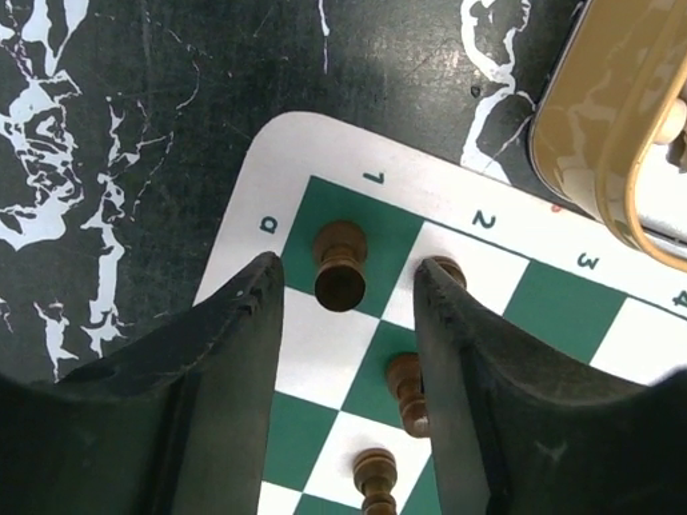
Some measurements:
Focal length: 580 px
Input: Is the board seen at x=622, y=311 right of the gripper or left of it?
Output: right
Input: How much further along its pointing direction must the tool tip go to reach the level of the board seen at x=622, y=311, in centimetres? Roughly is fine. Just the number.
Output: 1
